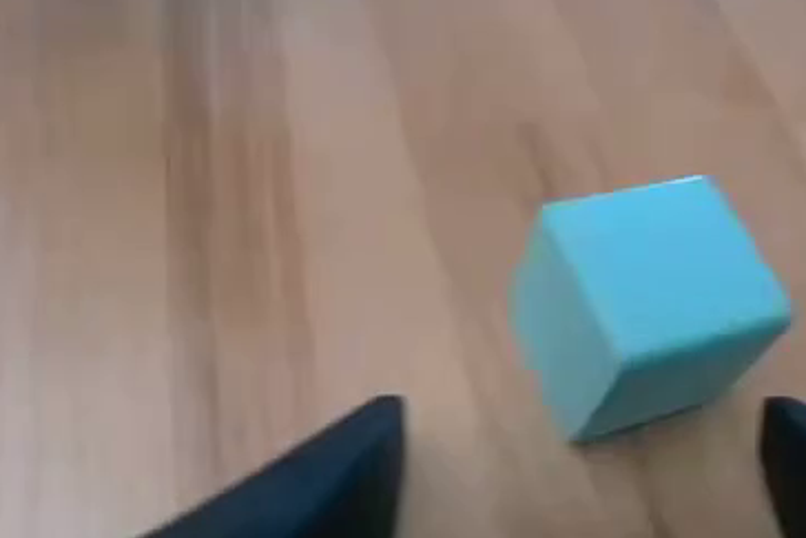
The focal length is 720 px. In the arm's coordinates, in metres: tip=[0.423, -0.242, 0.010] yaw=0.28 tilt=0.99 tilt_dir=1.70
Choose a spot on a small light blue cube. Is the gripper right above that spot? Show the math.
Small light blue cube: at (652, 304)
Going straight down, the gripper lands at: (579, 439)
Error right in the image ≈ 0.004 m
Error up in the image ≈ 0.011 m
Image right, in the arm's axes = (cos(yaw), sin(yaw)) = (cos(0.28), sin(0.28)) = (0.961, 0.276)
Image up, in the arm's axes = (-sin(yaw), cos(yaw)) = (-0.276, 0.961)
Move = error right · image right + error up · image up = 0.004 · (0.961, 0.276) + 0.011 · (-0.276, 0.961) = (0.001, 0.012) m
Target = tip + move = (0.423, -0.242) + (0.001, 0.012) = (0.424, -0.230) m
Length of the move = √(0.001² + 0.012²) = 0.012 m
Lined up (within 0.02 m)? 0.012 < 0.02, so yes
